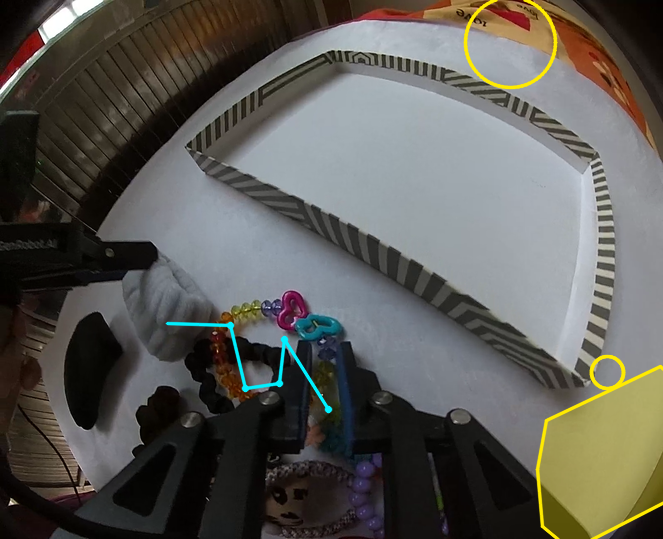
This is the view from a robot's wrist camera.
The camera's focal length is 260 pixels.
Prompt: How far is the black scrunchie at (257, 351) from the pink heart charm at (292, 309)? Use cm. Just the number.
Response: 3.1

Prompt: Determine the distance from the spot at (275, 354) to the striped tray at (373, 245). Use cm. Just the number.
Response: 7.6

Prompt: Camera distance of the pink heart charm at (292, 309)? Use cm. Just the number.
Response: 14.3

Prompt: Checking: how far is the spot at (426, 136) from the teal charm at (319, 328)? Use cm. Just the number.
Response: 17.7

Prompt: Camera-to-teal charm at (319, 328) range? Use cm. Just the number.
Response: 13.2

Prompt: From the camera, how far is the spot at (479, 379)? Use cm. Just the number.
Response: 11.0

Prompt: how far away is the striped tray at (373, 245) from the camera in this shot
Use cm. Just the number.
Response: 11.9

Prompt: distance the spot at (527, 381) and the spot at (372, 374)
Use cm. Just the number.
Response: 10.0

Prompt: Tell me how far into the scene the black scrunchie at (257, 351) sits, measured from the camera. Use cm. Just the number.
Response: 13.7

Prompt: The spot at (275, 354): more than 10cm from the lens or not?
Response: yes

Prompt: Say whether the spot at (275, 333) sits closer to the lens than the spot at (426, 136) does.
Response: yes

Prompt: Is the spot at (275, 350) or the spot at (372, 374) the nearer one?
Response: spot at (372, 374)

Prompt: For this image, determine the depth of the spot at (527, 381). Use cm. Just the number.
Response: 10.1

